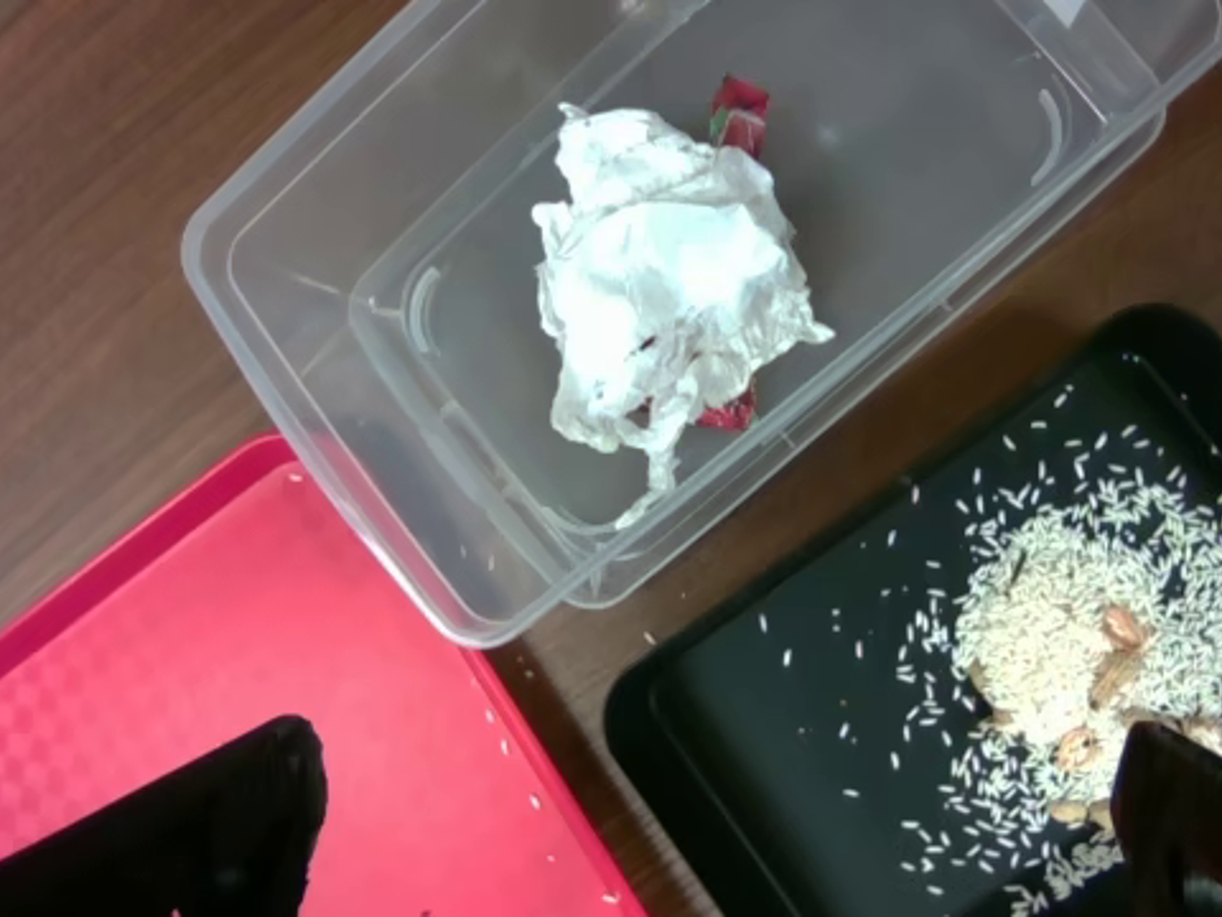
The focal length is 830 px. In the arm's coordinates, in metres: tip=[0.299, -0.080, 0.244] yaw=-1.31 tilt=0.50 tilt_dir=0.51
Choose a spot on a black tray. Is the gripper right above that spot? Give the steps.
Black tray: at (739, 765)
Going straight down, the gripper lands at: (802, 571)
Offset right in the picture ≈ -0.026 m
Offset up in the picture ≈ -0.083 m
Picture right, in the arm's axes = (cos(yaw), sin(yaw)) = (cos(-1.31), sin(-1.31)) = (0.258, -0.966)
Picture up, in the arm's axes = (-sin(yaw), cos(yaw)) = (0.966, 0.258)
Move = offset right × picture right + offset up × picture up = -0.026 × (0.258, -0.966) + (-0.083) × (0.966, 0.258) = (-0.087, 0.004) m
Target = tip + move = (0.299, -0.080) + (-0.087, 0.004) = (0.212, -0.076) m
Length of the move = √((-0.087)² + 0.004²) = 0.087 m
Lined up (within 0.02 m)? 0.087 ≥ 0.02, so no
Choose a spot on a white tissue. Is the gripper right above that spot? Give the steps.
White tissue: at (670, 271)
Going straight down, the gripper lands at: (802, 571)
Offset right in the picture ≈ -0.048 m
Offset up in the picture ≈ 0.115 m
Picture right, in the arm's axes = (cos(yaw), sin(yaw)) = (cos(-1.31), sin(-1.31)) = (0.258, -0.966)
Picture up, in the arm's axes = (-sin(yaw), cos(yaw)) = (0.966, 0.258)
Move = offset right × picture right + offset up × picture up = -0.048 × (0.258, -0.966) + 0.115 × (0.966, 0.258) = (0.099, 0.076) m
Target = tip + move = (0.299, -0.080) + (0.099, 0.076) = (0.398, -0.004) m
Length of the move = √(0.099² + 0.076²) = 0.125 m
Lined up (within 0.02 m)? 0.125 ≥ 0.02, so no
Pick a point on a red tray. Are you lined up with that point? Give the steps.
Red tray: at (235, 620)
Going straight down, the gripper lands at: (802, 571)
Offset right in the picture ≈ -0.265 m
Offset up in the picture ≈ -0.029 m
Picture right, in the arm's axes = (cos(yaw), sin(yaw)) = (cos(-1.31), sin(-1.31)) = (0.258, -0.966)
Picture up, in the arm's axes = (-sin(yaw), cos(yaw)) = (0.966, 0.258)
Move = offset right × picture right + offset up × picture up = -0.265 × (0.258, -0.966) + (-0.029) × (0.966, 0.258) = (-0.096, 0.249) m
Target = tip + move = (0.299, -0.080) + (-0.096, 0.249) = (0.203, 0.169) m
Length of the move = √((-0.096)² + 0.249²) = 0.267 m
Lined up (within 0.02 m)? 0.267 ≥ 0.02, so no
